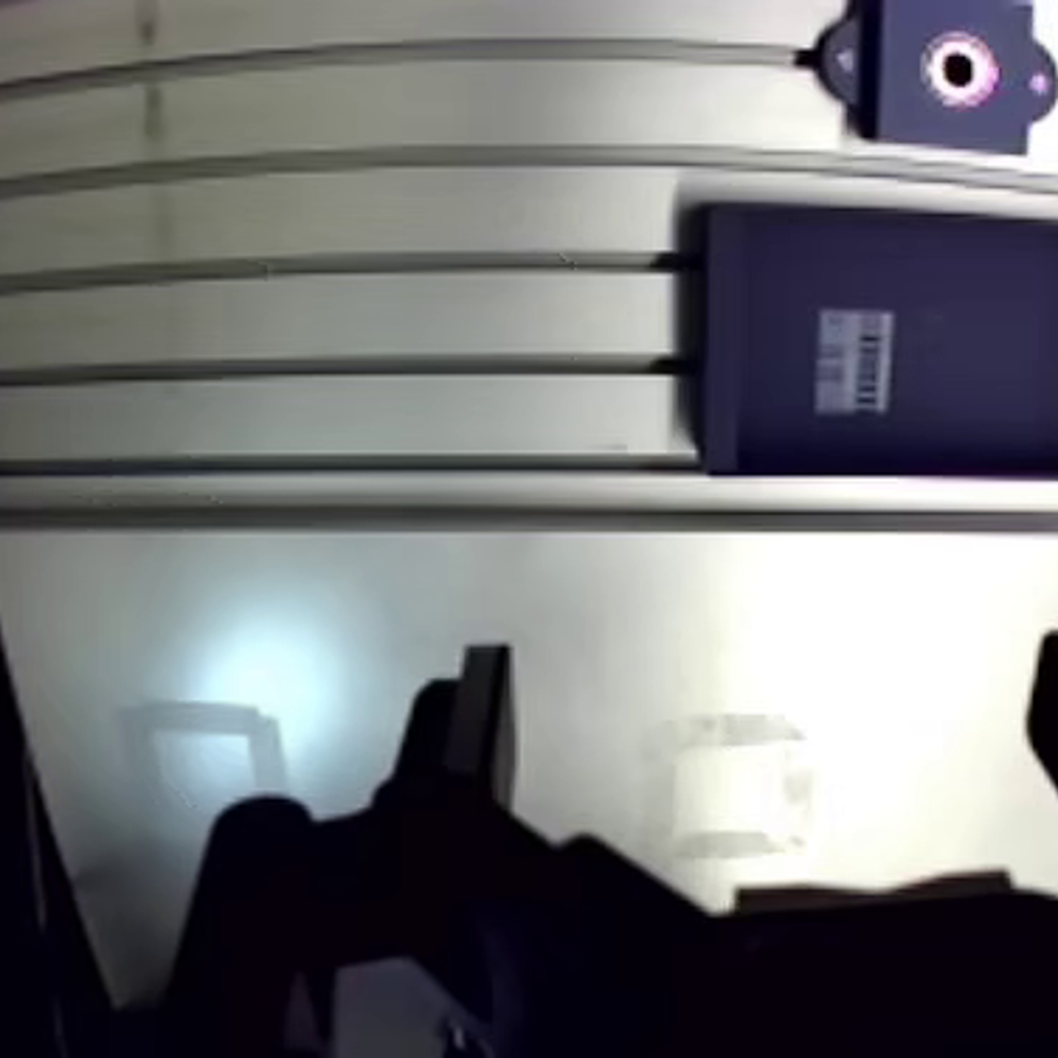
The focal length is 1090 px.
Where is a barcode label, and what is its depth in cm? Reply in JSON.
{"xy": [859, 355], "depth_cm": 50.2}
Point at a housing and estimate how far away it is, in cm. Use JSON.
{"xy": [938, 63], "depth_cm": 43.1}
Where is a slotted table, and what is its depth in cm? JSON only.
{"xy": [330, 308], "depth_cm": 49.6}
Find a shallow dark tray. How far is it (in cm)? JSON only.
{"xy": [1005, 339], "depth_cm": 49.9}
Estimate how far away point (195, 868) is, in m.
0.610
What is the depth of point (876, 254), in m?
0.484
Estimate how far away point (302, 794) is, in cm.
58.8
